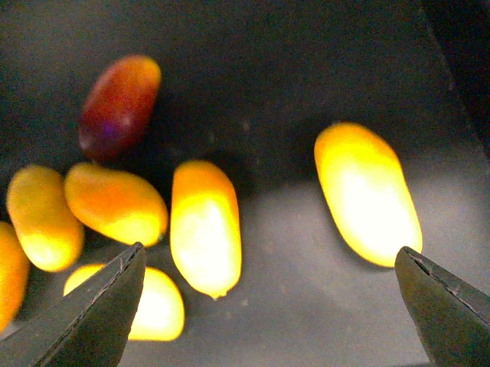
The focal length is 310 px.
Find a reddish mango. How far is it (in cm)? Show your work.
Position in the image: (119, 95)
Opposite edges: (100, 161), (135, 54)
Apparent size = √((135 − 100)² + (161 − 54)²) = 113 px
Actual size ≈ 11.9 cm
Distance = focal length × actual size / apparent size = 310 × 11.9 / 113 = 32.6 cm
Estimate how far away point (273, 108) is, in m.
0.300
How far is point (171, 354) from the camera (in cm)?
26.3
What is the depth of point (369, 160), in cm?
22.0
